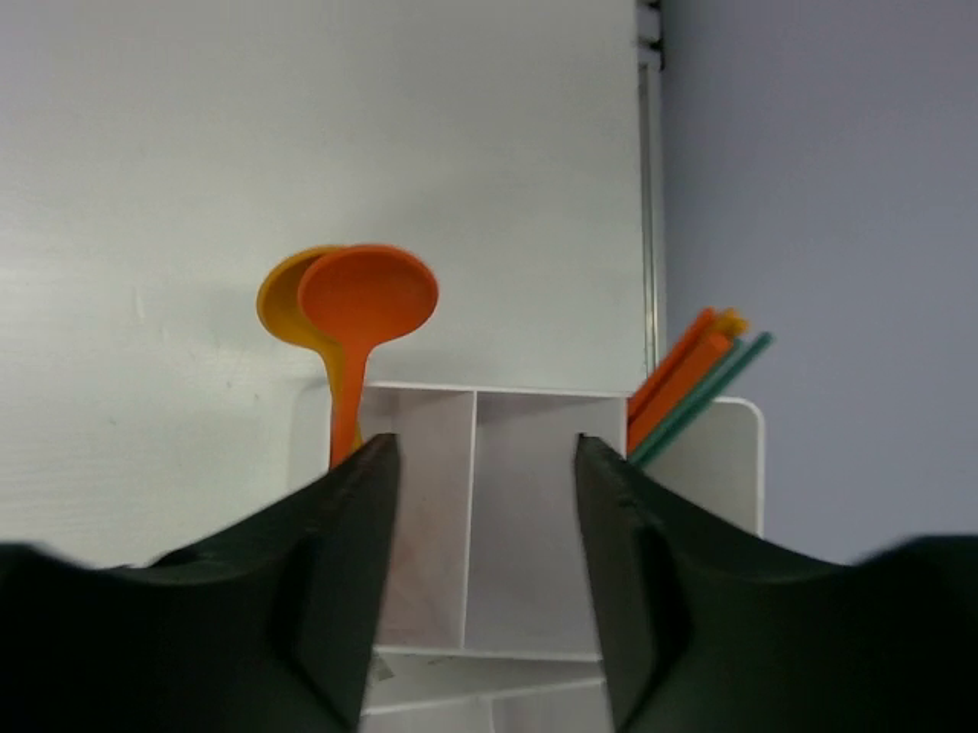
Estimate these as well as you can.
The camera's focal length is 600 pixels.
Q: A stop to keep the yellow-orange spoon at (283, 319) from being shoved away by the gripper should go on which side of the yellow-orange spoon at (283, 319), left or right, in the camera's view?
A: left
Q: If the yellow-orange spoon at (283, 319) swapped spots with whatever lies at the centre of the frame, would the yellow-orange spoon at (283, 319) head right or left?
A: right
